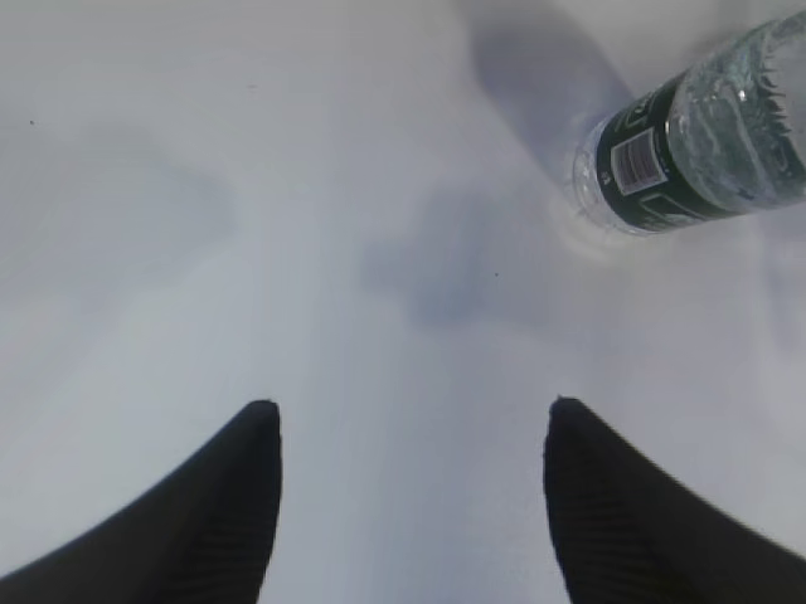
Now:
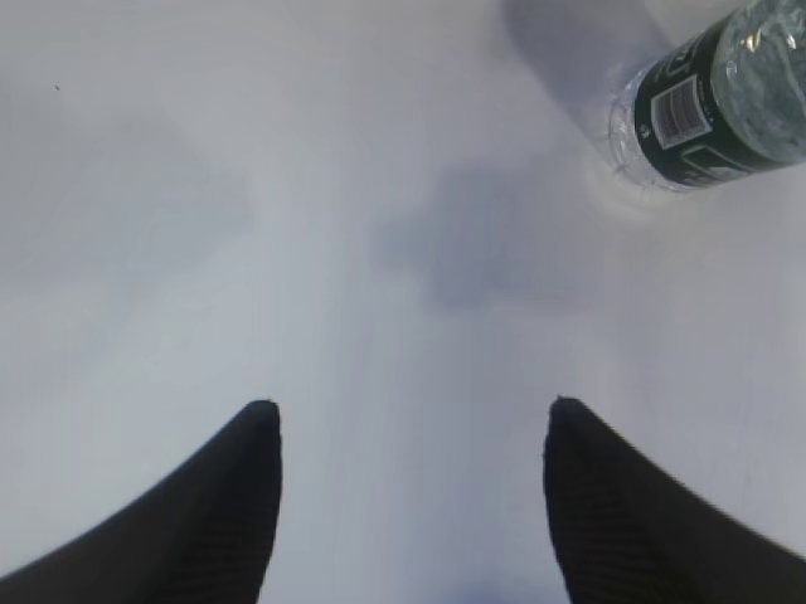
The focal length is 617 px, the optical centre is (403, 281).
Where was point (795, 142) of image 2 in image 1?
[744, 194]
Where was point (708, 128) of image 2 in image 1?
[664, 178]
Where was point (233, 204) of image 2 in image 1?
[203, 237]
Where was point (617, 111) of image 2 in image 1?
[581, 157]
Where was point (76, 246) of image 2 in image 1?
[40, 275]
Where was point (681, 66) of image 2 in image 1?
[639, 118]
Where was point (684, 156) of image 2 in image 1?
[642, 203]
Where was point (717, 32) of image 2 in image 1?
[672, 87]
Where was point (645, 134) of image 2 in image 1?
[606, 180]
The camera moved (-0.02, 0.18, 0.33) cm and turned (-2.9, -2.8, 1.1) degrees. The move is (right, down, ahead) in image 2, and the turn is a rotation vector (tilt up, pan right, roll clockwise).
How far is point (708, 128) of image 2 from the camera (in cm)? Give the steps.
In image 1: (664, 178)
Lens distortion: small
Without the rotation = (664, 178) rotated by (2.9, 2.8, -1.1) degrees = (701, 137)
Disparity in y = 137 − 128 = 9 px, too small to triangulate
Depth by eye ≈ 21.4 cm
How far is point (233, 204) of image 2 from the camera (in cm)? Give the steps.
In image 1: (203, 237)
Lens distortion: small
Without the rotation = (203, 237) rotated by (2.9, 2.8, -1.1) degrees = (234, 210)
Disparity in y = 210 − 204 = 6 px, too small to triangulate
Depth by eye ≈ 25.8 cm
